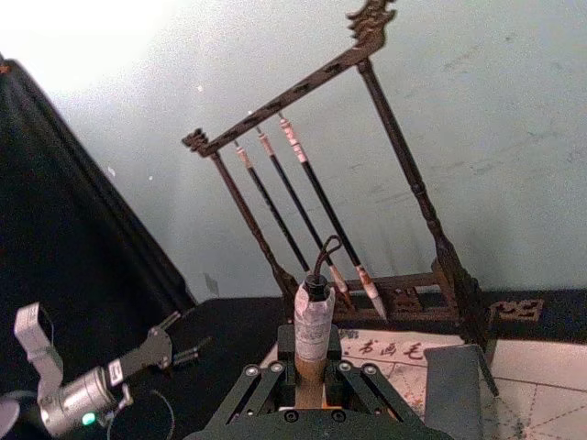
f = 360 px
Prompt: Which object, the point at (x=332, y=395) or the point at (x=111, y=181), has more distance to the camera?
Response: point at (x=111, y=181)

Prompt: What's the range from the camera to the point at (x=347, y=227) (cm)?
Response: 58.4

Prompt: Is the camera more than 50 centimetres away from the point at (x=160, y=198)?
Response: yes

